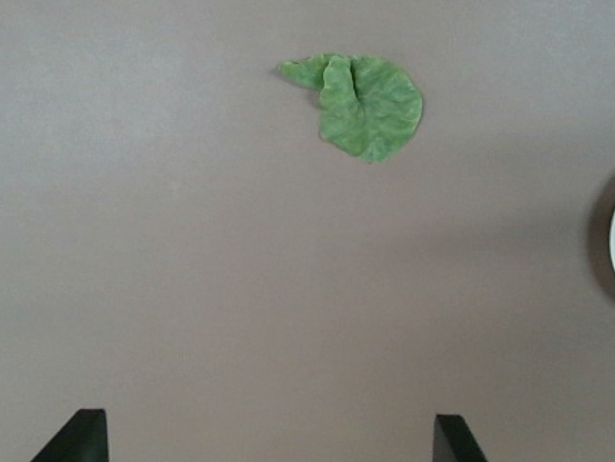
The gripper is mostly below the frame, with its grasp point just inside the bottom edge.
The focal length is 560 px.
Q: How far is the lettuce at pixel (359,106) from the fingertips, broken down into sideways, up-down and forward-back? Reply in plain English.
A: 6.4 centimetres right, 15.4 centimetres up and 41.6 centimetres forward, relative to the hand.
